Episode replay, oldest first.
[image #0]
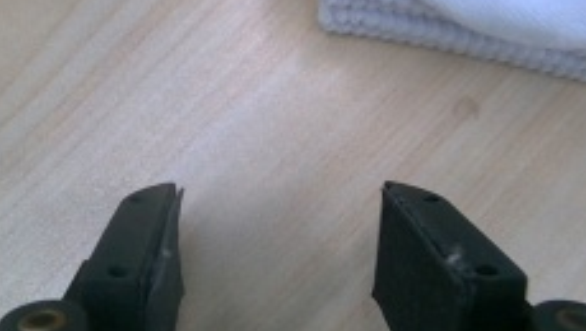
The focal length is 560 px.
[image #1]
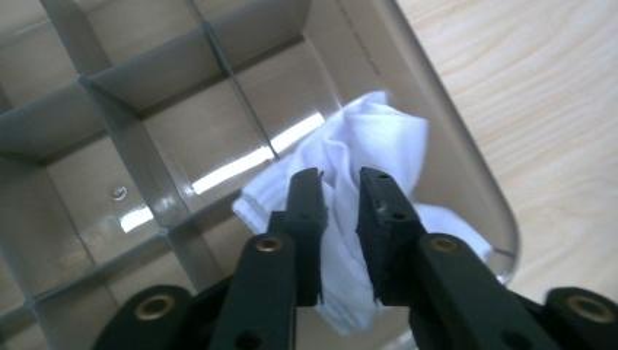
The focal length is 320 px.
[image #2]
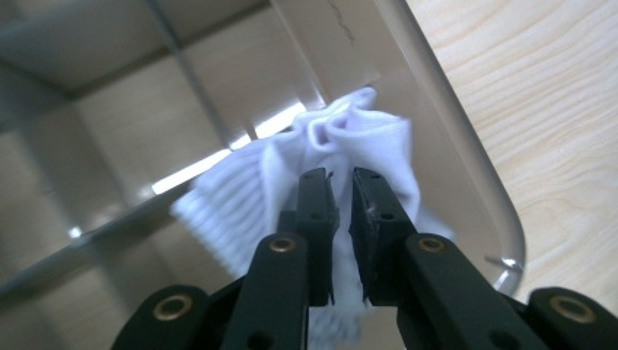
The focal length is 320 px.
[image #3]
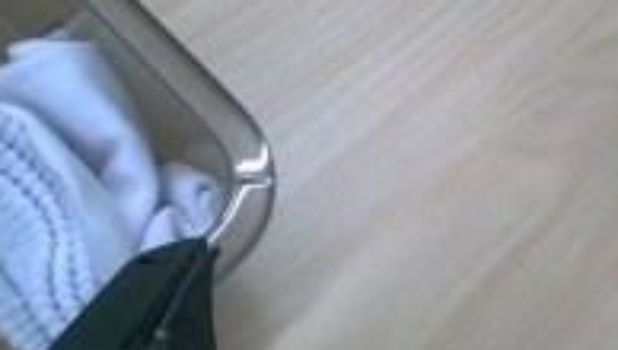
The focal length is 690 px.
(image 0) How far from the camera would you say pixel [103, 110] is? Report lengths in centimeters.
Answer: 12.1 centimeters from the camera.
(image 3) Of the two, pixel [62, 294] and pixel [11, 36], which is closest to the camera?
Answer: pixel [62, 294]
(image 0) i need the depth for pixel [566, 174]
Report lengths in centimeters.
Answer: Somewhere near 13.5 centimeters.
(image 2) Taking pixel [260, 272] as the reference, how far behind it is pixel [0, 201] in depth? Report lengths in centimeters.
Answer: Looks like 8.7 centimeters.
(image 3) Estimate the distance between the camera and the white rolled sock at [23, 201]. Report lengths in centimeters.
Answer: I'd estimate 16.0 centimeters.
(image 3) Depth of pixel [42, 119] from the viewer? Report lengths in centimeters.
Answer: I'd estimate 16.4 centimeters.
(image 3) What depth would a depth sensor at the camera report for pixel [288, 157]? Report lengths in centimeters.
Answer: The camera is 23.7 centimeters from pixel [288, 157].
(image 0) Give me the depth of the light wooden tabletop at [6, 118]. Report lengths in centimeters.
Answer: 11.7 centimeters.
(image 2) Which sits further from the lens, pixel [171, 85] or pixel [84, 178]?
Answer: My answer is pixel [171, 85].
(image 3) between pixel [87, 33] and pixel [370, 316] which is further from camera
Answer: The more distant is pixel [370, 316].
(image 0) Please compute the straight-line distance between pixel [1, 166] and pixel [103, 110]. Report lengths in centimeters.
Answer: I'd say 2.5 centimeters.
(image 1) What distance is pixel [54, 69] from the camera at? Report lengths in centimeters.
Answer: It's 18.2 centimeters away.
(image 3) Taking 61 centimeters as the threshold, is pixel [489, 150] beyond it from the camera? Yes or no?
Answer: No.
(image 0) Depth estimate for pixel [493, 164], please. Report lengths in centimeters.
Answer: 13.3 centimeters.
